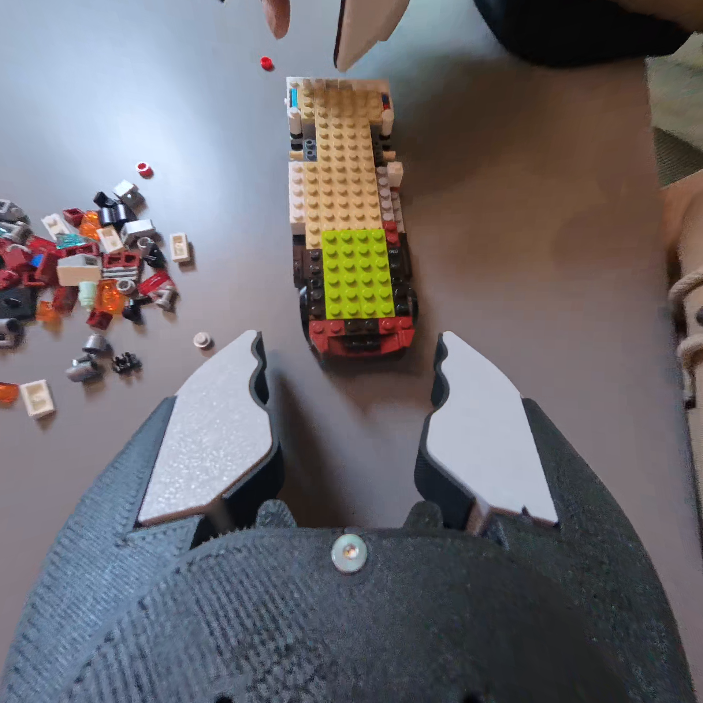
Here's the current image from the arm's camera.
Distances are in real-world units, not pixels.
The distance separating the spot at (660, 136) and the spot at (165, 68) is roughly 0.49m.
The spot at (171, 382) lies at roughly 0.14m from the camera.
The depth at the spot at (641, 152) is 0.21m.
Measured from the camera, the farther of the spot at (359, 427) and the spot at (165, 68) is the spot at (165, 68).
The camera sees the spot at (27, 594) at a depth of 0.12m.
